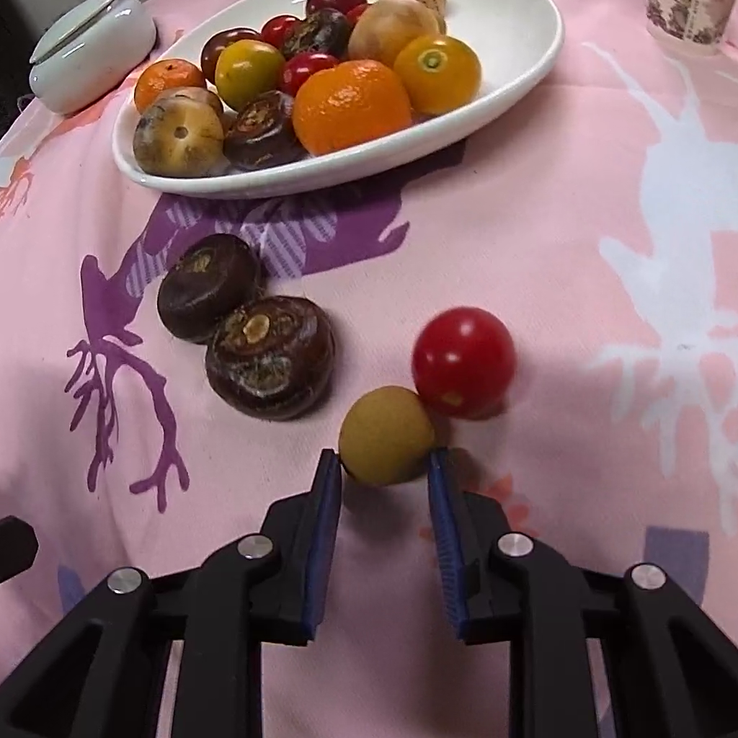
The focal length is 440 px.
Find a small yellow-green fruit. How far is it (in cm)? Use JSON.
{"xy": [385, 431], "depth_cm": 11.6}
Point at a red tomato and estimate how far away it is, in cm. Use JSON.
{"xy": [465, 352], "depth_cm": 11.6}
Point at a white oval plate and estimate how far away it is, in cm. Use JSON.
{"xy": [501, 14], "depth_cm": 20.2}
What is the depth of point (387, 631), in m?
0.110
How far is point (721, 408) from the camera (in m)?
0.112
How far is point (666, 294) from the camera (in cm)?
13.2
